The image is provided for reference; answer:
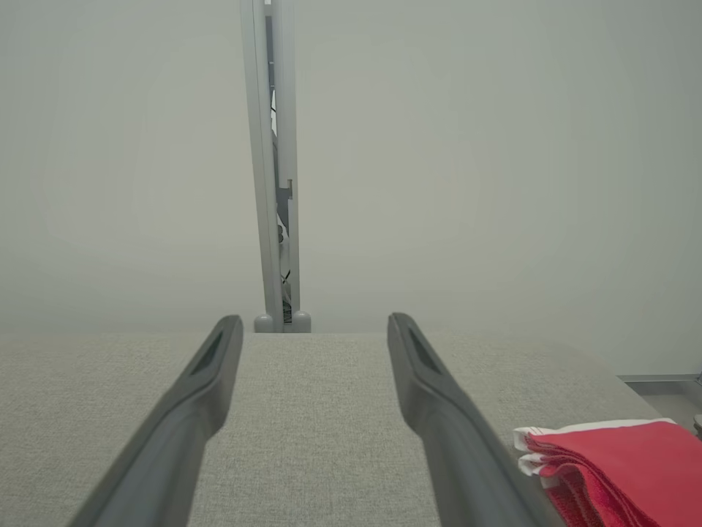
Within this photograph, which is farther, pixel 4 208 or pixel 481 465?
pixel 4 208

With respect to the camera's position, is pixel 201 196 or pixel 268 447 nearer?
pixel 268 447

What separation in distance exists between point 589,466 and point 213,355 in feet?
0.72

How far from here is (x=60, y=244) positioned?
615 millimetres

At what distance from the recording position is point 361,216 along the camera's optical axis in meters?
0.67

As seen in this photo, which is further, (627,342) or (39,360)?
(627,342)

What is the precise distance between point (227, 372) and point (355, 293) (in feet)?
2.13

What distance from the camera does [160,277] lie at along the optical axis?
662mm

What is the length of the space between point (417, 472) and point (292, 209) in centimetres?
50.4

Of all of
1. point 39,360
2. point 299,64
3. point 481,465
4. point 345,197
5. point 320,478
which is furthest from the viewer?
point 345,197

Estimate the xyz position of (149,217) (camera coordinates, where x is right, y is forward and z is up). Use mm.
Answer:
(-363, 623, 84)

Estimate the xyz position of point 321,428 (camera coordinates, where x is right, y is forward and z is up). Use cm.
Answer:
(-2.3, 27.5, -13.0)

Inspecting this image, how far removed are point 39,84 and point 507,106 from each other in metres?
0.75

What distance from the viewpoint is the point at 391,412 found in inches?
11.85

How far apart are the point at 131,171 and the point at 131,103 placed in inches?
4.21

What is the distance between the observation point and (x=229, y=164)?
0.61 metres

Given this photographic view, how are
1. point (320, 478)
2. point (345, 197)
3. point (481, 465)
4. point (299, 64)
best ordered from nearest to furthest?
point (481, 465) → point (320, 478) → point (299, 64) → point (345, 197)

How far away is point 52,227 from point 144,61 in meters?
0.34

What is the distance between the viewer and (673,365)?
2.821ft

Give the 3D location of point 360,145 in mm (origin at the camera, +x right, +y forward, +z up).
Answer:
(14, 629, 197)

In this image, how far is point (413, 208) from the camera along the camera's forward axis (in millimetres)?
676

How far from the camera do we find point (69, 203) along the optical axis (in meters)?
0.59

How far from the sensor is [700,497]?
8.14 inches
